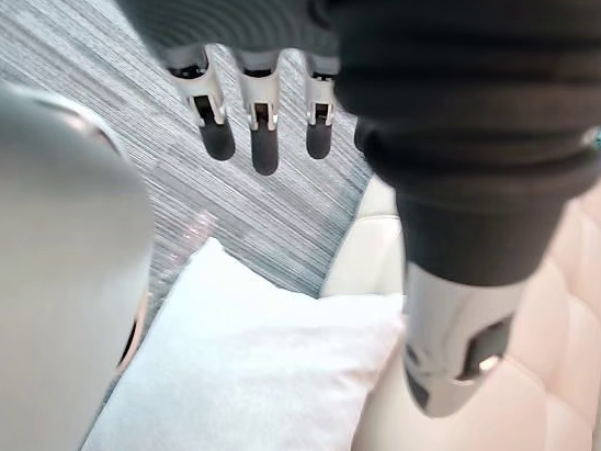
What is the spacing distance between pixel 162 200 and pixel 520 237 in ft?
1.965

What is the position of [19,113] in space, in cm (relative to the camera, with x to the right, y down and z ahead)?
(-13.2, -5.3, 16.6)

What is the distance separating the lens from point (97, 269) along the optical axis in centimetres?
19.3

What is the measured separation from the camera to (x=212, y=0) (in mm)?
66

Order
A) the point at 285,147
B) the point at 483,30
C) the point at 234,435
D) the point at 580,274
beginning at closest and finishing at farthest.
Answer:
the point at 483,30
the point at 234,435
the point at 580,274
the point at 285,147

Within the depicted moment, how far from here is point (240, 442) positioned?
0.363 meters

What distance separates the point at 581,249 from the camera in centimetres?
55.5

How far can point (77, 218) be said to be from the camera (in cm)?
17.9

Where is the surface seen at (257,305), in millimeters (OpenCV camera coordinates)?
(-61, 112, 470)

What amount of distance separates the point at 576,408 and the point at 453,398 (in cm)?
61.8

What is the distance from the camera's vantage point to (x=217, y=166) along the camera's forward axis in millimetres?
642

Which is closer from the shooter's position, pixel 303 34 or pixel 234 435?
pixel 303 34

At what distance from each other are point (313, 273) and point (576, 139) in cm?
68.6

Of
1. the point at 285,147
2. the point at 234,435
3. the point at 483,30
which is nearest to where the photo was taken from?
the point at 483,30

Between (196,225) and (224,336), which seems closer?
(224,336)

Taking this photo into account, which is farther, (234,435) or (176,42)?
(234,435)

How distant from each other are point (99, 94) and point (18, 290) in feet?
1.680

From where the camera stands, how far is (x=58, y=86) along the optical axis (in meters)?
0.539

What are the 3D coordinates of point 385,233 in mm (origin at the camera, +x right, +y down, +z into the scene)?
(174, 15, 668)

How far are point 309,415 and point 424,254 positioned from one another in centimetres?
36.1

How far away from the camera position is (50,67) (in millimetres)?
537

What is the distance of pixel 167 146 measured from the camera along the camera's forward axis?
1.976ft

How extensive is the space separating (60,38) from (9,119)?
51.7cm
